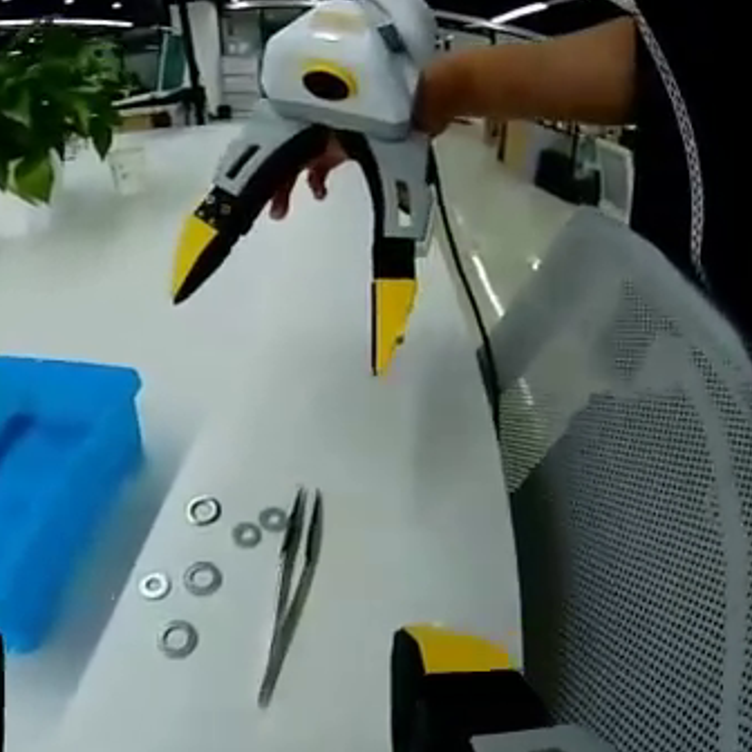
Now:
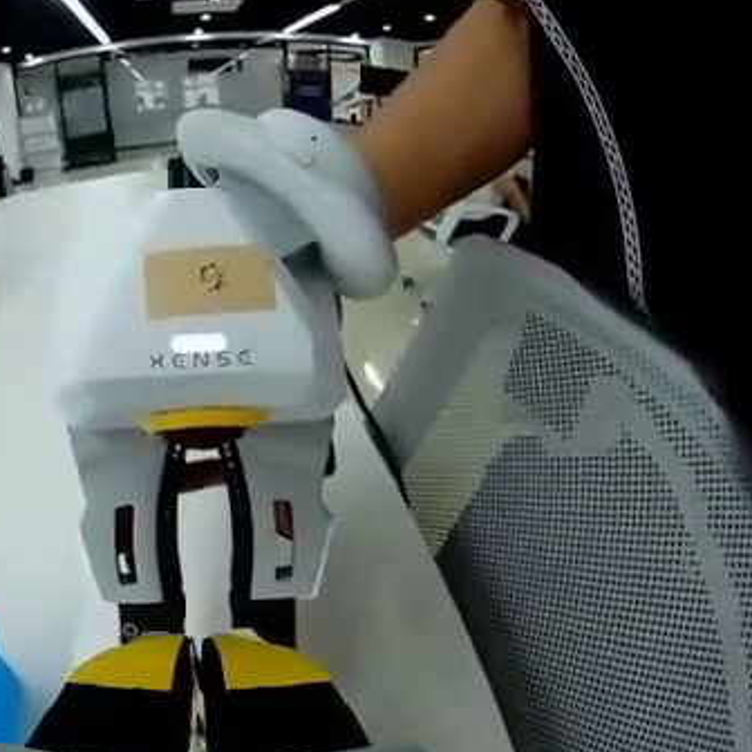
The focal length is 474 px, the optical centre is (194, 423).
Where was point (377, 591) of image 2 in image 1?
[445, 460]
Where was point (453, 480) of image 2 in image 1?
[538, 414]
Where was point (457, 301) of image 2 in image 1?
[563, 255]
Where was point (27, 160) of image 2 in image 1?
[226, 97]
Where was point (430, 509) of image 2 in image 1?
[515, 438]
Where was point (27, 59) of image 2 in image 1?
[233, 1]
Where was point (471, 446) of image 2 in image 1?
[557, 386]
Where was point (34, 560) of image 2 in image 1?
[181, 375]
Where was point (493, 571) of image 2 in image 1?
[551, 496]
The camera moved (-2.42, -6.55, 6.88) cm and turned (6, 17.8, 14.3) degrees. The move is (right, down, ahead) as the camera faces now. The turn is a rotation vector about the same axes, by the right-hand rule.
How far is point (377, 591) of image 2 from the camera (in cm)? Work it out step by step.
Match in image 1: (445, 460)
Lens distortion: too large to triangulate
Estimated depth ≈ 22.7 cm
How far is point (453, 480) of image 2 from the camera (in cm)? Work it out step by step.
Match in image 1: (538, 414)
Lens distortion: too large to triangulate
Estimated depth ≈ 29.9 cm
